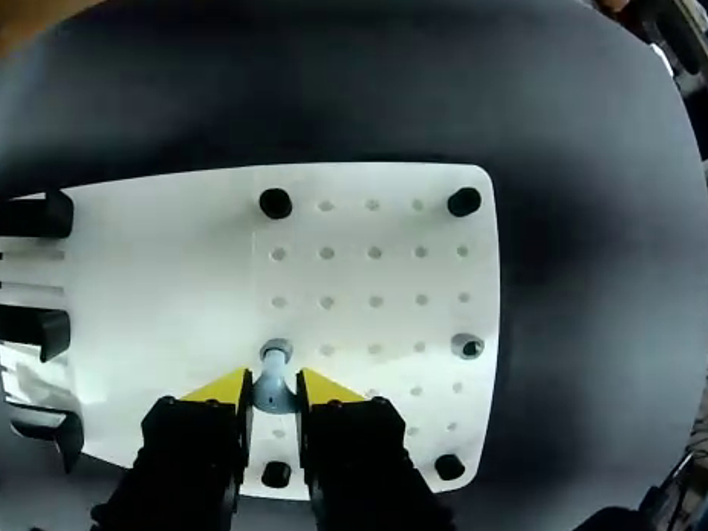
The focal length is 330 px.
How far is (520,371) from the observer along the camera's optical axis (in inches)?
5.75

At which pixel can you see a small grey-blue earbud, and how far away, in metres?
(274,363), 0.106 metres

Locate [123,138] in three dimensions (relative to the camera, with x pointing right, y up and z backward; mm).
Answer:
(-124, 72, -135)

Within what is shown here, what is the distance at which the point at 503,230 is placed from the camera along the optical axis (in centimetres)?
14.9

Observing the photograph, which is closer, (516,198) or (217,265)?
(217,265)

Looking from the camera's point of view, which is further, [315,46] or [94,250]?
[315,46]

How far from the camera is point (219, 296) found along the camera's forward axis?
5.09 inches

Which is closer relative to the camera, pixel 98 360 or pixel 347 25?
pixel 98 360

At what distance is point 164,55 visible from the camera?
0.140m

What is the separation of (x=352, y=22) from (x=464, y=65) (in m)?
0.069

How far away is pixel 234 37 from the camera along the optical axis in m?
0.144

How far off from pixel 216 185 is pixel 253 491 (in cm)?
15.0

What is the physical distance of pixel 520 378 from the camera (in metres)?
0.146

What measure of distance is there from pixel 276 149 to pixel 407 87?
0.076 metres

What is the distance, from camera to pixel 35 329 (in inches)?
3.88

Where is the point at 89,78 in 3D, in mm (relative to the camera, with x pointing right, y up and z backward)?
(-169, 129, -135)

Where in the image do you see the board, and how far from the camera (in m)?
(381,282), 0.136 m

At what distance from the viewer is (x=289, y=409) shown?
0.095m

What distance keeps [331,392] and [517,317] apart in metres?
0.106
